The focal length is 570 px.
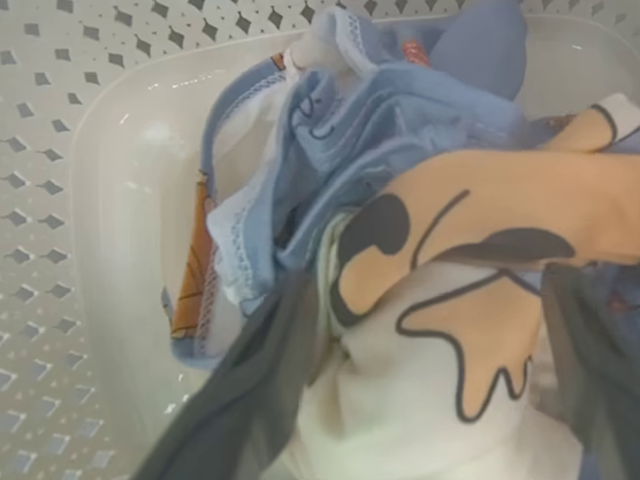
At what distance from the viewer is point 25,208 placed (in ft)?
0.597

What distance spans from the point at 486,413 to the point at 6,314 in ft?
0.432

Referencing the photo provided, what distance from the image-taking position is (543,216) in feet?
0.377

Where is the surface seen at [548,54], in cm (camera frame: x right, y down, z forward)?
(8.7, -7.1, 20.2)

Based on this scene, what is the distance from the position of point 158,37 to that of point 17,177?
0.056 m

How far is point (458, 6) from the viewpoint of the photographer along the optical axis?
0.604 feet

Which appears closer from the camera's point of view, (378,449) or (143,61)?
(378,449)

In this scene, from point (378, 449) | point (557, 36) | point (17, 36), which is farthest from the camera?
point (557, 36)

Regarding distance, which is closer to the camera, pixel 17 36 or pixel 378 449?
pixel 378 449

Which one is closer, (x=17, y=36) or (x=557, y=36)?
(x=17, y=36)

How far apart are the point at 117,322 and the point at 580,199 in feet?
0.521

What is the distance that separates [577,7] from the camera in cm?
18.2

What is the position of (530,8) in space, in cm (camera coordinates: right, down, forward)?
(7.3, -8.2, 18.4)

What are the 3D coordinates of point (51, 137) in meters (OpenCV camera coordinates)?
(-0.078, -0.031, 0.185)

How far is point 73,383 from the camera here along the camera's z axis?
7.60 inches

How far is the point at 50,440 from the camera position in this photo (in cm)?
18.1

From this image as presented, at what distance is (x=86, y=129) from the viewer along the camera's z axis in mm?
195

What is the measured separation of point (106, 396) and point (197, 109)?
0.329 ft

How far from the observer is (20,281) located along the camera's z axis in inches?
7.07

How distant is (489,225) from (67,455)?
0.465 ft

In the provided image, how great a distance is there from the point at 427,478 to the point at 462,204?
5.6 centimetres

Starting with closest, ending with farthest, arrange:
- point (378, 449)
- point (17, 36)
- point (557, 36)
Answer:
point (378, 449)
point (17, 36)
point (557, 36)

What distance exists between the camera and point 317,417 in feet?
0.418
